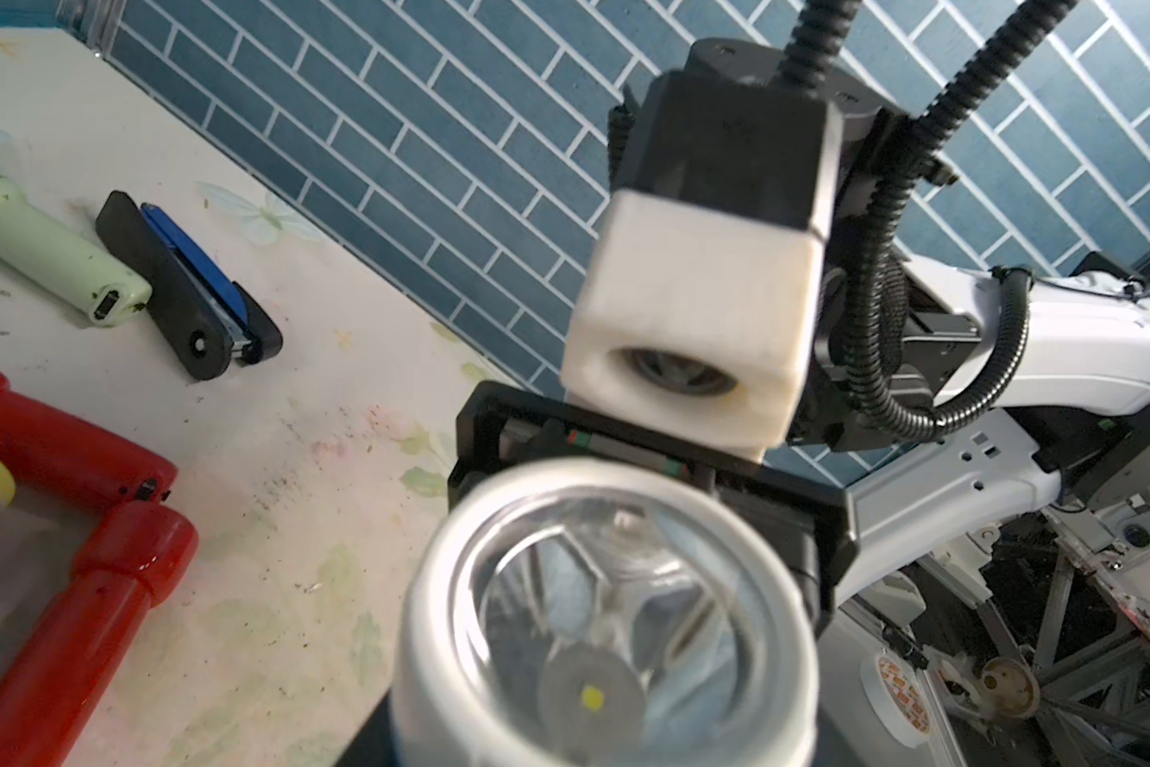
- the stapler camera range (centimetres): 39.6
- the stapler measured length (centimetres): 14.8
